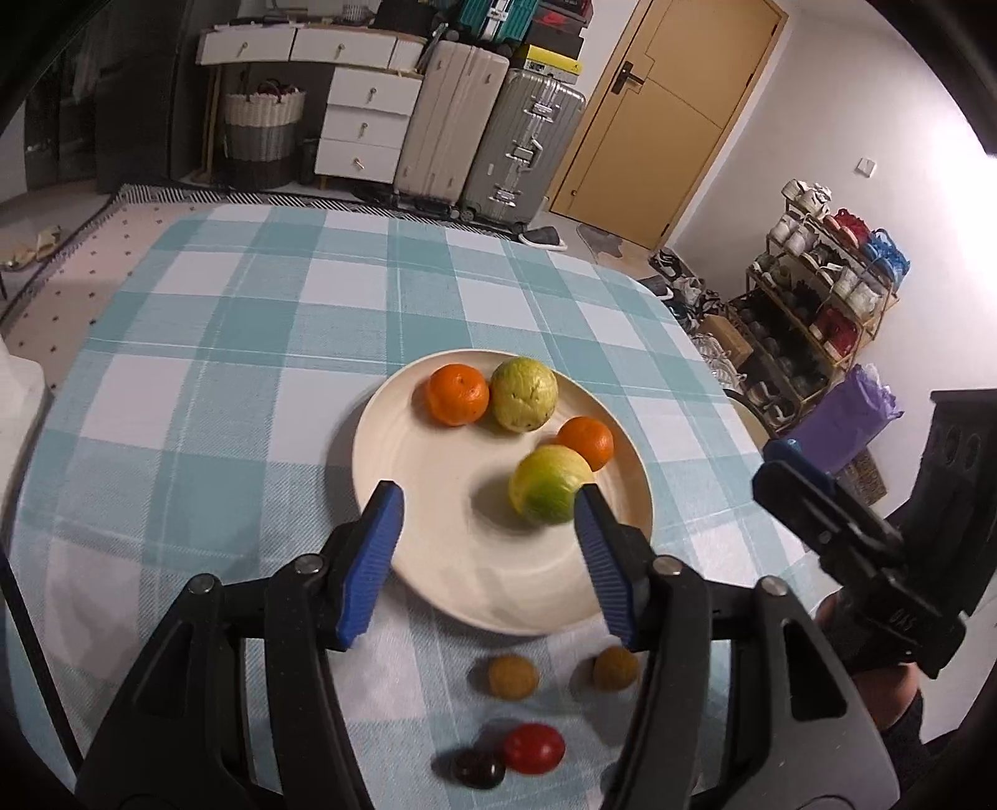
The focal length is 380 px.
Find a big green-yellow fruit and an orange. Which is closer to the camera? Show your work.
Big green-yellow fruit: pixel (545, 482), depth ≈ 22.6 cm
Orange: pixel (455, 389), depth ≈ 27.4 cm
Compare the depths: 22.6 < 27.4
Closer to the camera: big green-yellow fruit
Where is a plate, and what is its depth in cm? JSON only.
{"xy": [500, 572], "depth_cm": 23.0}
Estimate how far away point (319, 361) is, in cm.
29.5
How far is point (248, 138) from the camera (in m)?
1.254
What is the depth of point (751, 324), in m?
1.657
